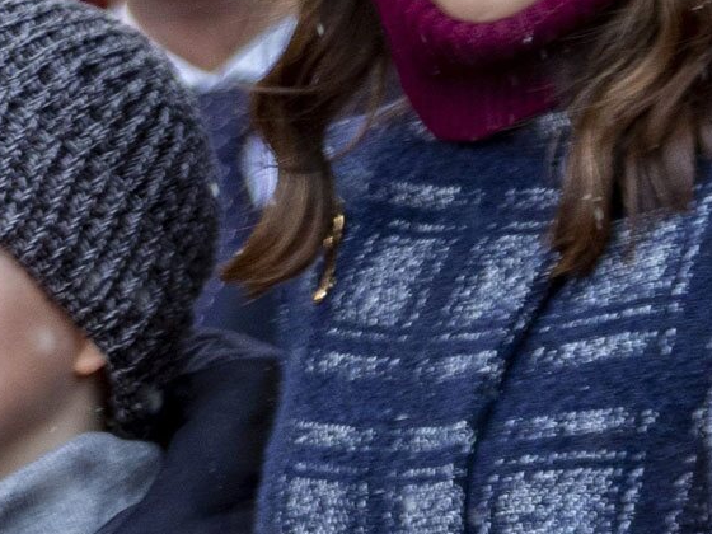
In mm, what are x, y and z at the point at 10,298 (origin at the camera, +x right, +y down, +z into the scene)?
(-340, 31, 6136)

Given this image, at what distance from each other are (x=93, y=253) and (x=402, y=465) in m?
1.08

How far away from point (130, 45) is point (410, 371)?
1.31 meters

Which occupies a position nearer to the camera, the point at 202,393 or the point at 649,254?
the point at 649,254

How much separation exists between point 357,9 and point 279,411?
41cm

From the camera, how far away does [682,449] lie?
16.0ft

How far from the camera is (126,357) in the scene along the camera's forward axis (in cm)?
623

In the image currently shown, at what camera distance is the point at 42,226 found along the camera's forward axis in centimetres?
613

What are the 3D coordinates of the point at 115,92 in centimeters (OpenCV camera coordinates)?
(-24, -18, 632)

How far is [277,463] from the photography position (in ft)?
18.1

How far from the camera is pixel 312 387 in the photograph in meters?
5.48

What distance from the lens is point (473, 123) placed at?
5.36 m

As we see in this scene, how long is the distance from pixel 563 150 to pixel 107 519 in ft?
3.29

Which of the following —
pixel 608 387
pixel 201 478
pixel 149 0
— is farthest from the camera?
pixel 149 0

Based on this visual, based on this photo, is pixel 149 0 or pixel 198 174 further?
pixel 149 0

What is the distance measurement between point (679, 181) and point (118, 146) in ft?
4.53

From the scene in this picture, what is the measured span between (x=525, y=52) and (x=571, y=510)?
1.69 ft

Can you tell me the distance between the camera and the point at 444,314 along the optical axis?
5.26m

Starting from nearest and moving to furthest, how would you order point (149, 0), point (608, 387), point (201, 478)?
point (608, 387), point (201, 478), point (149, 0)

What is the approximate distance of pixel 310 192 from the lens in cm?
571

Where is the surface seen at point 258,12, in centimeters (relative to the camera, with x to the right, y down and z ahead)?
(-12, -31, 763)

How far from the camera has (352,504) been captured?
17.2 feet

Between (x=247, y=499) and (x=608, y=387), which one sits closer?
(x=608, y=387)
